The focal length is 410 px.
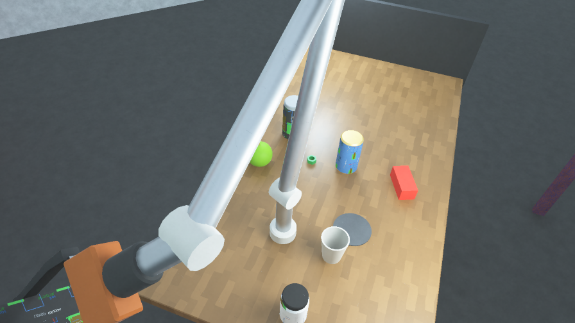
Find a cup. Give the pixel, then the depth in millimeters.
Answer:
[334, 241], 1015 millimeters

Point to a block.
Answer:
(403,182)

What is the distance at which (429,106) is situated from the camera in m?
1.459

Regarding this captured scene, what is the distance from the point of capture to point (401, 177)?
3.802 feet

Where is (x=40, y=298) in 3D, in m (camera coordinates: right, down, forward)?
(-0.354, 0.196, 0.583)

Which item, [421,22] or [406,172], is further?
[421,22]

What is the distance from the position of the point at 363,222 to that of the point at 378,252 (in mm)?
95

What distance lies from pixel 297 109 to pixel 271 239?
39.7cm

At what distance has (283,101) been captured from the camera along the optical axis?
4.738 ft

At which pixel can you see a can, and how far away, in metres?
(349,151), 1.143 metres

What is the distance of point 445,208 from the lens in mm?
1138

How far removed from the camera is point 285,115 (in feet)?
4.060

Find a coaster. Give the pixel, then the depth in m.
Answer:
(354, 228), 1.074 m

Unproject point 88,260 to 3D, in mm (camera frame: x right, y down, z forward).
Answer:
(-246, 122, 503)

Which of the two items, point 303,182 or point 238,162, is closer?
point 238,162

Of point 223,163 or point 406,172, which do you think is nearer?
point 223,163

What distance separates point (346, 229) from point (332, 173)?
20.5 centimetres

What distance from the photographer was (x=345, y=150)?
1147 mm

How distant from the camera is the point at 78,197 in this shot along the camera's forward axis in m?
2.061

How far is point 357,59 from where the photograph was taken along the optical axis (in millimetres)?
1658

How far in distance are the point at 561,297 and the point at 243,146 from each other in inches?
75.25
